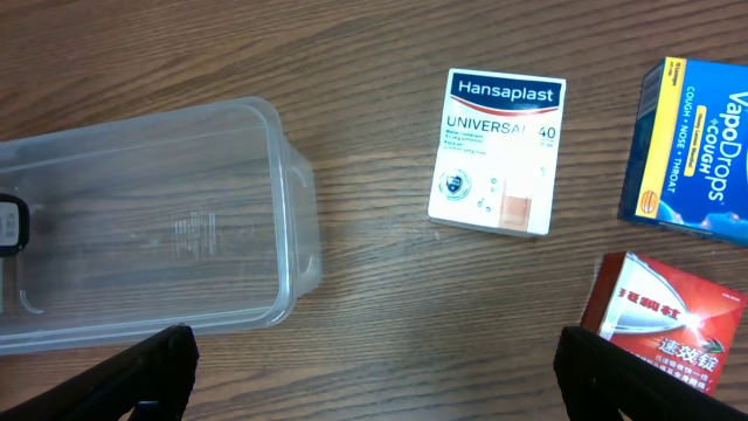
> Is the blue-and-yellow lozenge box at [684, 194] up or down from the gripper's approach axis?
You'd move down.
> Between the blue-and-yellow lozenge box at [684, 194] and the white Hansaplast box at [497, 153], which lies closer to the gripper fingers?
Should be the white Hansaplast box.
